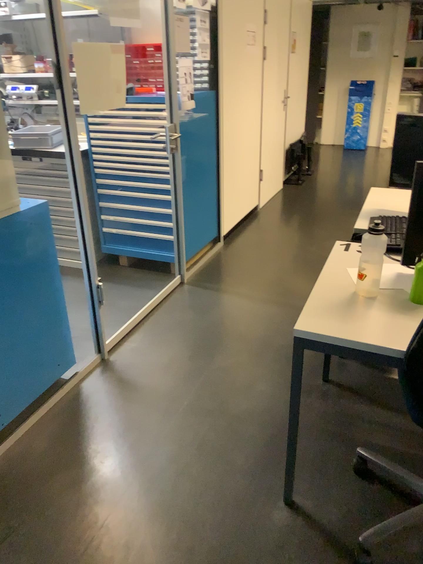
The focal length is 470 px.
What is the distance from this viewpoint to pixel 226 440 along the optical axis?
1.97 m

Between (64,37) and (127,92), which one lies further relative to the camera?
(127,92)

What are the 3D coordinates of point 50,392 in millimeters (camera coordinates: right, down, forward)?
(-763, 555, 2232)

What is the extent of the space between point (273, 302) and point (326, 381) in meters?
0.87

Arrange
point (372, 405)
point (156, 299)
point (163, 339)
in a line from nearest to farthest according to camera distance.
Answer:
point (372, 405) → point (163, 339) → point (156, 299)

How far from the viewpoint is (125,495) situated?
1.72 meters

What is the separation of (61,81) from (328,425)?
1858mm

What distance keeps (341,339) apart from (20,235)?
4.36 feet

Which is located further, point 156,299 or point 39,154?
point 39,154

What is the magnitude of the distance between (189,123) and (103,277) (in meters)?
1.27

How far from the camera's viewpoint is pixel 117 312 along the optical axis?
9.73 feet

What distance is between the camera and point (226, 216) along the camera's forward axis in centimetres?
420

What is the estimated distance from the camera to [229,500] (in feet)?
5.57

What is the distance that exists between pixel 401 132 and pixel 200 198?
174 cm

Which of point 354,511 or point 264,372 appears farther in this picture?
point 264,372

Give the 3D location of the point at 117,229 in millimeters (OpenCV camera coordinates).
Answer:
(-717, -357, 3576)

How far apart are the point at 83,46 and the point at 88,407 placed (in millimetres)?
1643

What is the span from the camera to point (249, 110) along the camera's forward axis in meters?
4.34

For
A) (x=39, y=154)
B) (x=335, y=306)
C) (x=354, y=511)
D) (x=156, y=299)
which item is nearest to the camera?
(x=335, y=306)

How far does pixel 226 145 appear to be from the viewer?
3930 millimetres

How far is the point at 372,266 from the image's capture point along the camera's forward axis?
1716 mm

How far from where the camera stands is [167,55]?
281 cm

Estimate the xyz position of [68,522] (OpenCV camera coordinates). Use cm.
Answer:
(-50, 86, 163)
